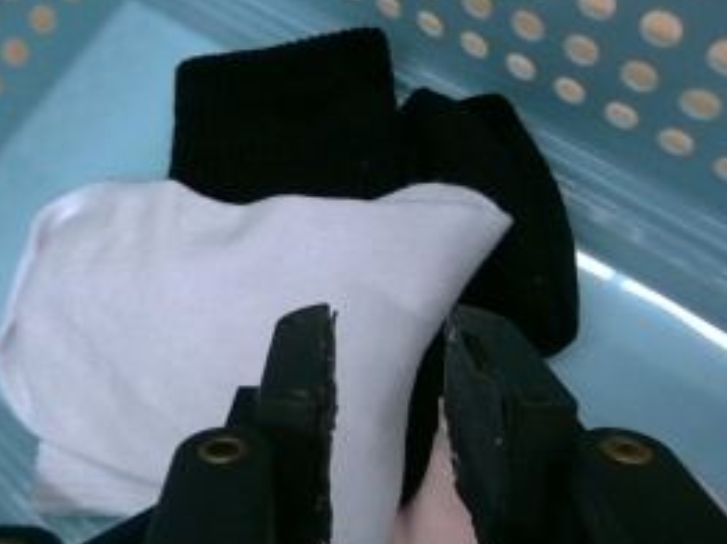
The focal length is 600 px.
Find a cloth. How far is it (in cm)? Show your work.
Pixel: (284, 106)
Opposite edges: (175, 126), (394, 111)
Size in pixels = √((394 - 175)² + (126 - 111)²) = 220 px
Actual size ≈ 6.7 cm
Distance = focal length · actual size / size in pixels = 600 · 6.7 / 220 = 18.3 cm
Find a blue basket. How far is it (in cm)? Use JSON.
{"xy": [720, 104], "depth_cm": 13.2}
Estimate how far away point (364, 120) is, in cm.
17.4
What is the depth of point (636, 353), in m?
0.159
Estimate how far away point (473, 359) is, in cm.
8.9
